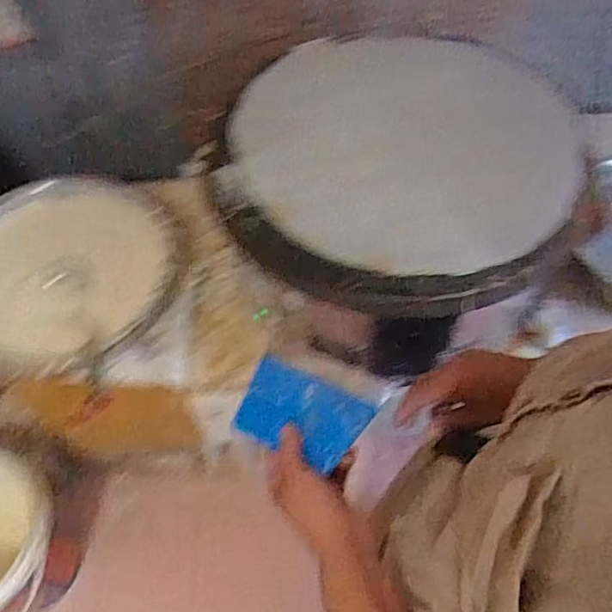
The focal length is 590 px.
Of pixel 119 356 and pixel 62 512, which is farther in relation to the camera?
pixel 62 512

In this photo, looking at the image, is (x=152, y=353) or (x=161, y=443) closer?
(x=152, y=353)

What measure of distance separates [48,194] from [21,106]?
317 millimetres

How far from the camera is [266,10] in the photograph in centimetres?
106.1

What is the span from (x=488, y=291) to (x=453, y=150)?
0.868ft

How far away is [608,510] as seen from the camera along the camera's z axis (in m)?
0.246

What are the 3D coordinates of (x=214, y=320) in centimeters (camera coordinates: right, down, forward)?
(-16.0, 2.5, 102.5)

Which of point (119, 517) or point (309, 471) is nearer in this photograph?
point (309, 471)

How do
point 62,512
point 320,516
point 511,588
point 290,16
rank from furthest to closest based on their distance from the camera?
1. point 62,512
2. point 290,16
3. point 320,516
4. point 511,588

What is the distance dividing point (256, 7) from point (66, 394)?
0.797 m

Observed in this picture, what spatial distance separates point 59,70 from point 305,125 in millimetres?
587

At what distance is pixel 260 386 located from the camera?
0.594 m

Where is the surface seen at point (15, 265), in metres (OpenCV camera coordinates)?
(-0.478, -0.067, 0.968)

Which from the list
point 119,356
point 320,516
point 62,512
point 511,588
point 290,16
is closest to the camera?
point 511,588

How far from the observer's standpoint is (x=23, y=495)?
1183mm

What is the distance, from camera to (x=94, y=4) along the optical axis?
1004 mm

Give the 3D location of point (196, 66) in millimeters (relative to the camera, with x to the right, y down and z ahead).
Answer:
(-220, -480, 1176)

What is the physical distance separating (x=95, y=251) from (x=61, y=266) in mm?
61

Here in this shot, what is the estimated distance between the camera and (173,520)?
1377mm

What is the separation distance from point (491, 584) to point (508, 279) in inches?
19.86

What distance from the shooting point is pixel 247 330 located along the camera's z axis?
100.7 cm

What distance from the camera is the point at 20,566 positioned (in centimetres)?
107.6

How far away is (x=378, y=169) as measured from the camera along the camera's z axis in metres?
0.838
